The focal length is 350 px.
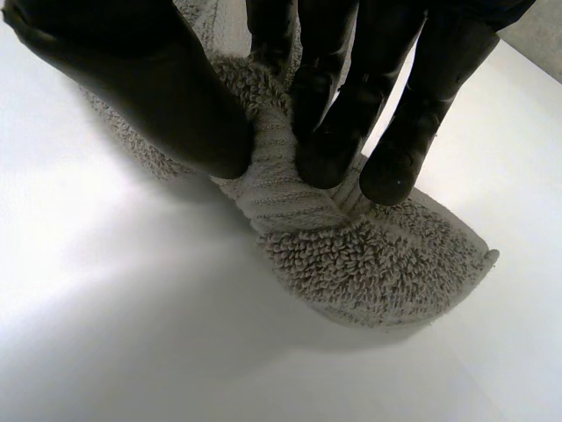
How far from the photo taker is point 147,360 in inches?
5.80

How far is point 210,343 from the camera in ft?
0.515

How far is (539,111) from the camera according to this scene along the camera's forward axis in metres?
0.425

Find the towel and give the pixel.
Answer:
[369,273]

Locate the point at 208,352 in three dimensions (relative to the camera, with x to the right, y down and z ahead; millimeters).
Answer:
(-31, 65, 155)

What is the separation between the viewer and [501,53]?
50.6cm

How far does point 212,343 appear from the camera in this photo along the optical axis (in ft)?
0.516

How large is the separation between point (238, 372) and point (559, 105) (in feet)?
1.742

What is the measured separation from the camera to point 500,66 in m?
0.473

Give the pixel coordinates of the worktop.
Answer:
[133,334]

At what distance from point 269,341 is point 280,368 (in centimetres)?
1.3

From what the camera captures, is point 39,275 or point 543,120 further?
point 543,120

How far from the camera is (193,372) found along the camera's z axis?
0.150 metres

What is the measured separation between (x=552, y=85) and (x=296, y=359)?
55.6 cm

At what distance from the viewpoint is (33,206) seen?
0.164 metres

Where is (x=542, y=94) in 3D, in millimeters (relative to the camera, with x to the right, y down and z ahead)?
(353, -152, 457)
